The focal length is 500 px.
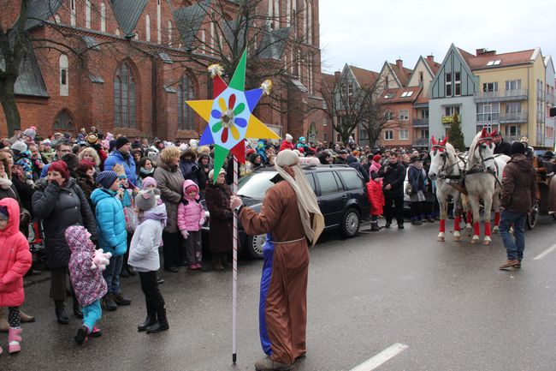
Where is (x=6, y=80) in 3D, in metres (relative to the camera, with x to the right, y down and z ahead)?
(-11.80, -4.53, 21.94)

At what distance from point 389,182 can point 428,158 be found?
3447 millimetres

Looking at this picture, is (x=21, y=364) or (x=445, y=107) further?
(x=445, y=107)

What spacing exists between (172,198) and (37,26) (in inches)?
1147

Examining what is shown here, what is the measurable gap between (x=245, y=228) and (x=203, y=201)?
5723 millimetres

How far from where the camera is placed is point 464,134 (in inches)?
2761

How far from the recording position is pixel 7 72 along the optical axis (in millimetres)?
21766

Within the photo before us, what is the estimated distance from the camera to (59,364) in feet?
16.5

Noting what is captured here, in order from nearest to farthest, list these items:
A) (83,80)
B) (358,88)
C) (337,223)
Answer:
(337,223) < (83,80) < (358,88)

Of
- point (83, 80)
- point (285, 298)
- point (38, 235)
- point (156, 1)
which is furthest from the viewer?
point (156, 1)

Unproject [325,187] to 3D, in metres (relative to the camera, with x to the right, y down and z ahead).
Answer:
(1.10, 0.04, 11.75)

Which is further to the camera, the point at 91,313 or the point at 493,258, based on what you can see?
the point at 493,258

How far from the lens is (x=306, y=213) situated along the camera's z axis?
484cm

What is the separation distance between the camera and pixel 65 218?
6223 millimetres

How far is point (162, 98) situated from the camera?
39.5m

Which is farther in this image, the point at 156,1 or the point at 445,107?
the point at 445,107

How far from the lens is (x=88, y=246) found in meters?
5.89

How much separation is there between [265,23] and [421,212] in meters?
20.9

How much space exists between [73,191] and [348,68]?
57561 mm

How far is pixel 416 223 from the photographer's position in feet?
48.3

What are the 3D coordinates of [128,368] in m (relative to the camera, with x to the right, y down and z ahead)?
(-1.44, 1.76, 4.88)

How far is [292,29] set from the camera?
36969 millimetres

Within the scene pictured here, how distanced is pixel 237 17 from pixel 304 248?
78.5ft
